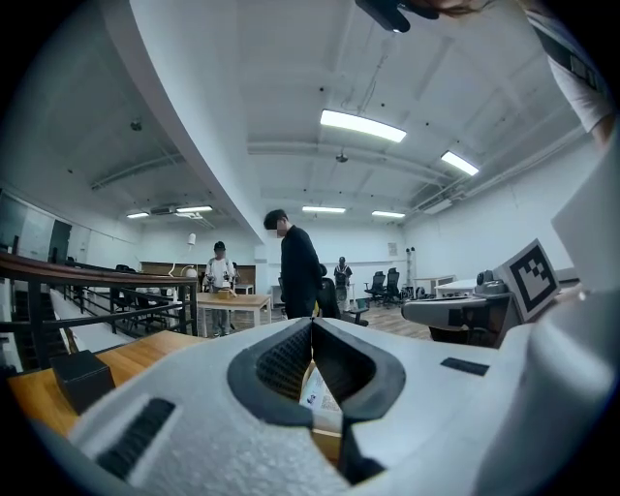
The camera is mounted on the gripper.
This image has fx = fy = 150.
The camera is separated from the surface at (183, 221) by 14 ft.
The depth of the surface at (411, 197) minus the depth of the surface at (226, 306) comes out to 10 ft.
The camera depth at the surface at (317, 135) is 8 ft.
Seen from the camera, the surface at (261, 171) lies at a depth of 11 ft.
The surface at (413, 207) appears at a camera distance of 15 ft.
